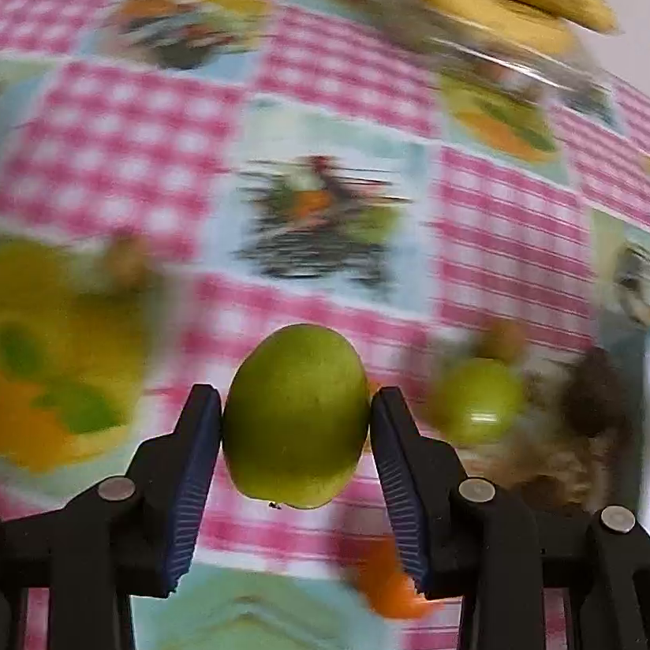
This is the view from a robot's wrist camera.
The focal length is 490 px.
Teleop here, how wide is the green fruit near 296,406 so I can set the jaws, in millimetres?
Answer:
33mm.
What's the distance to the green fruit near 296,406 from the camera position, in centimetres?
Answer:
10.1cm.
